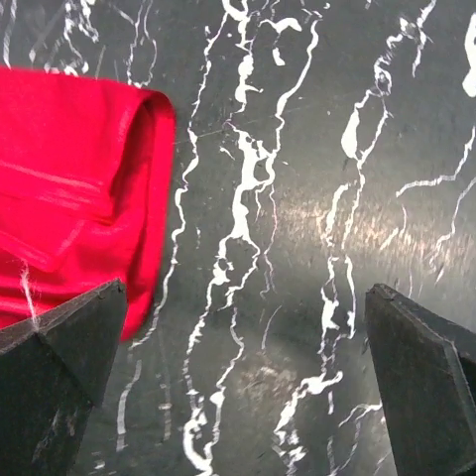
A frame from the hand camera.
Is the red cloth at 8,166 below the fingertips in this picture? No
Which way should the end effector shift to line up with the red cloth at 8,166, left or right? Left
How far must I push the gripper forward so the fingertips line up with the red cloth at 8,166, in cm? ~12.3 cm
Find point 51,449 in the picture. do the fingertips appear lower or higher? Higher
